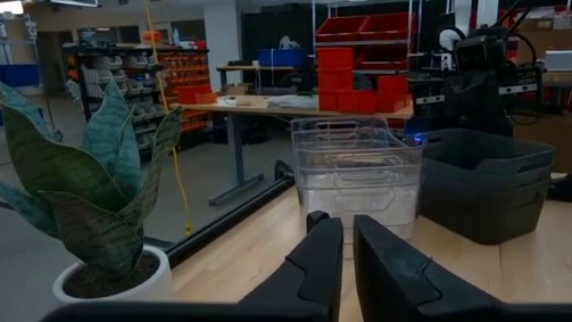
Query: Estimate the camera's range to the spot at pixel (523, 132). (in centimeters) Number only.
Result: 226.8
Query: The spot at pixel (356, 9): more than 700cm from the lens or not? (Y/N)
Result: N
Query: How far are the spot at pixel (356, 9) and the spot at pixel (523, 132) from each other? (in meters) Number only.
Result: 2.572
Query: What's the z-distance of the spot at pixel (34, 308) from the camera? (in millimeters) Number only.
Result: 1933
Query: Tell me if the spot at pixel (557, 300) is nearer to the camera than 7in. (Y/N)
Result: N
